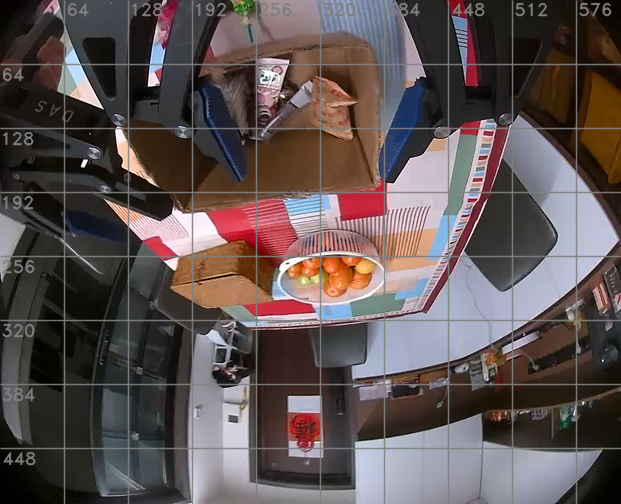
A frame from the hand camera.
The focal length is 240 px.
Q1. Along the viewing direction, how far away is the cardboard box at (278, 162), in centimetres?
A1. About 27.3 centimetres.

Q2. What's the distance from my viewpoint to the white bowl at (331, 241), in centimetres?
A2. About 48.5 centimetres.

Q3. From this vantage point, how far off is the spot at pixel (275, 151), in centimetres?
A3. About 29.1 centimetres.

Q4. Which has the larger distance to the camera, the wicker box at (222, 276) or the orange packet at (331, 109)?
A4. The wicker box.

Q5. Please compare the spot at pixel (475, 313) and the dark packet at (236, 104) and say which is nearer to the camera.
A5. The dark packet at (236, 104).

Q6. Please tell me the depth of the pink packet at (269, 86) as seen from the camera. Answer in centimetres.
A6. About 24.8 centimetres.

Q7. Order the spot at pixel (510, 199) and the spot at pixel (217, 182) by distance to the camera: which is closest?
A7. The spot at pixel (217, 182).

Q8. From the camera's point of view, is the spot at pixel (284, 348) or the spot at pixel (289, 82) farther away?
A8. The spot at pixel (284, 348).

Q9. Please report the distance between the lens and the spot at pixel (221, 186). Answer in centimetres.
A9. About 26.3 centimetres.

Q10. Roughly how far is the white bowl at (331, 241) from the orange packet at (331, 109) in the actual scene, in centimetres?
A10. About 28.1 centimetres.

